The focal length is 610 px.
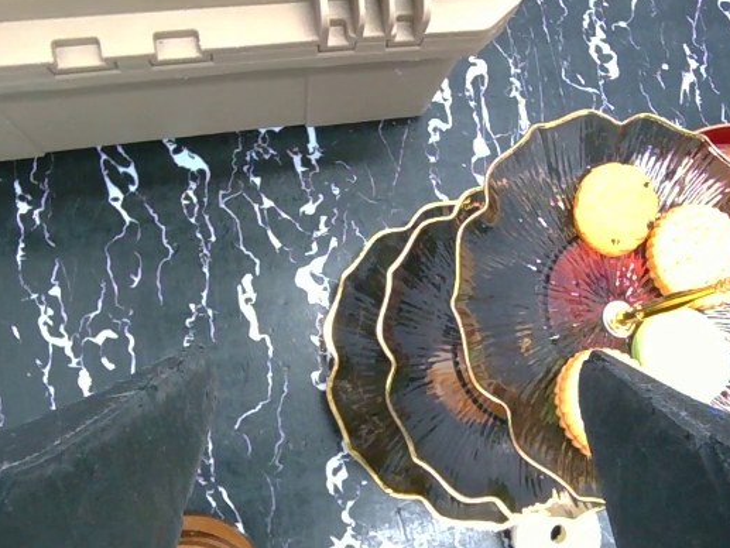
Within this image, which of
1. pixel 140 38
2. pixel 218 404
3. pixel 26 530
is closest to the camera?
pixel 26 530

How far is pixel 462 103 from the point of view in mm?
540

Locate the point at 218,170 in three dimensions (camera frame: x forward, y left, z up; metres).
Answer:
(0.504, 0.118, 0.084)

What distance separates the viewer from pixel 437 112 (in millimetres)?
536

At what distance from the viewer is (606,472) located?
125 mm

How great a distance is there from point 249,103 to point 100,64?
13.1 centimetres

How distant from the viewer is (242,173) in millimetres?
506

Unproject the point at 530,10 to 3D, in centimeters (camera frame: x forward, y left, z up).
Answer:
(56.6, -15.6, 24.7)

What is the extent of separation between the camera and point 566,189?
0.263 metres

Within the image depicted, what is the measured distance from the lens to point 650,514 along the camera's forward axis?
0.103 meters

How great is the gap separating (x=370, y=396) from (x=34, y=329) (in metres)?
0.254

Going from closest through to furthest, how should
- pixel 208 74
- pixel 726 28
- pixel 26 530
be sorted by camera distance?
pixel 26 530
pixel 208 74
pixel 726 28

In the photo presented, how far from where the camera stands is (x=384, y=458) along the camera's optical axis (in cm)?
44.4

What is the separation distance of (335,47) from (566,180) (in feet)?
0.508

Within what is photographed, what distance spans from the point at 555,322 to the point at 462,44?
19.3 cm

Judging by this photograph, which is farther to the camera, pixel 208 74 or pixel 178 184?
pixel 178 184

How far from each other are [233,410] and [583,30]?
0.465 m

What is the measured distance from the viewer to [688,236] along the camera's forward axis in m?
0.267

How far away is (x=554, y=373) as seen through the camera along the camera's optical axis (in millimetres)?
243

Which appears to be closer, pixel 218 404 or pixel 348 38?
pixel 348 38

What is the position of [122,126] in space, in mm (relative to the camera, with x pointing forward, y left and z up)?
(449, 173, 106)

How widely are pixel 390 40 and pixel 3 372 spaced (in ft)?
1.190

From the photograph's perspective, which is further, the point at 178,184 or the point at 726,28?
the point at 726,28
